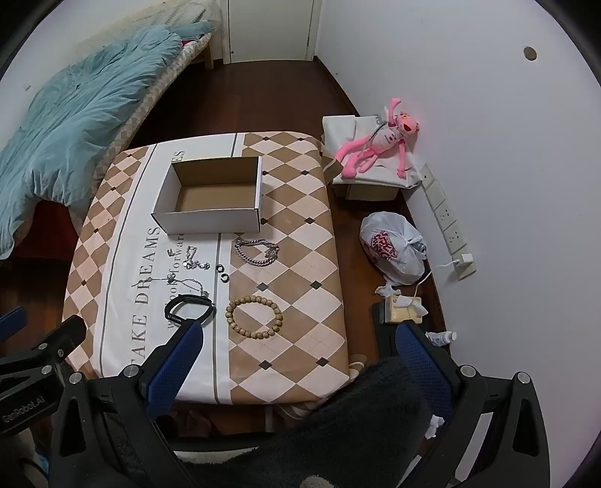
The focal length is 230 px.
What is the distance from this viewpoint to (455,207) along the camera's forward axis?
63.3 cm

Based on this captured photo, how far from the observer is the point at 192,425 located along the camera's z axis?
0.50 meters

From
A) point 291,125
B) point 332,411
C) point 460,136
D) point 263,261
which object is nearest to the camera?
point 332,411

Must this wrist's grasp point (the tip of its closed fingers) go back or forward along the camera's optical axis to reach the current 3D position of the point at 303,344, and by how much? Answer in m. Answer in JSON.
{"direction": "forward", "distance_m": 0.196}

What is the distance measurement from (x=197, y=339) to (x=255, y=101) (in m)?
1.67

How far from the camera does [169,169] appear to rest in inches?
14.08

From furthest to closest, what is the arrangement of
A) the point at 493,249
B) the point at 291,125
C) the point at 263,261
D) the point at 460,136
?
the point at 291,125
the point at 460,136
the point at 493,249
the point at 263,261

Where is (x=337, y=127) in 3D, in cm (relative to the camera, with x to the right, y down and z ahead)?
(17.5, -58.0, 92.8)

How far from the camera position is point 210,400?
0.915ft

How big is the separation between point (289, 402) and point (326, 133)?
1.01m

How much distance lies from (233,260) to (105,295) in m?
0.27

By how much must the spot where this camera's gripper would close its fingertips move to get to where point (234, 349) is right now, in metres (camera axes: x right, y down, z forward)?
(-0.095, 0.102, 0.184)

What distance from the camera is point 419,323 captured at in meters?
0.75

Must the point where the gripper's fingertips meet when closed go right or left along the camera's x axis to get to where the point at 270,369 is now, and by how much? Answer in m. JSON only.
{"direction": "left", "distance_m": 0.042}

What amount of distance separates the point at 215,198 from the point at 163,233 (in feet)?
0.40

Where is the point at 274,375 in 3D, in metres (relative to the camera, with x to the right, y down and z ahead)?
(-0.036, 0.174, 0.302)

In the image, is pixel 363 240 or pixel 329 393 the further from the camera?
pixel 363 240

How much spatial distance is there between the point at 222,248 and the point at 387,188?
740 mm

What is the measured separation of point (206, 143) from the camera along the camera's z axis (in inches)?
19.28

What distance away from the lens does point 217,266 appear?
1.187 ft

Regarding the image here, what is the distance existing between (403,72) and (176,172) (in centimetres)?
97.4

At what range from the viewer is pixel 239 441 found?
283 mm

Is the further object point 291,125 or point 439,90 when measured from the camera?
point 291,125

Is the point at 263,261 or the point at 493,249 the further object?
the point at 493,249

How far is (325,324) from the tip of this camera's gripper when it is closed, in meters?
0.22

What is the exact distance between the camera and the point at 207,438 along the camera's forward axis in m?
0.28

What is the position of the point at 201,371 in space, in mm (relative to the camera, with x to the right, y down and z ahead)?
(-144, 173, 292)
